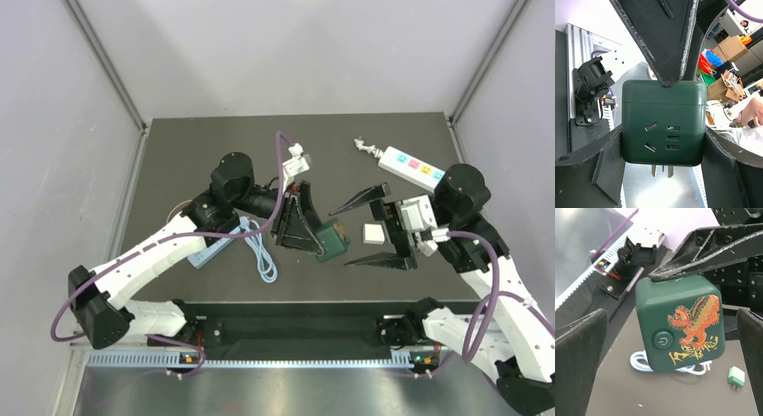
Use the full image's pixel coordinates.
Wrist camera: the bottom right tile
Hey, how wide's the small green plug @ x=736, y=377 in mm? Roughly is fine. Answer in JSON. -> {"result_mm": 49}
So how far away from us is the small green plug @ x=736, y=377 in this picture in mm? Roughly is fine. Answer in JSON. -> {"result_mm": 607}
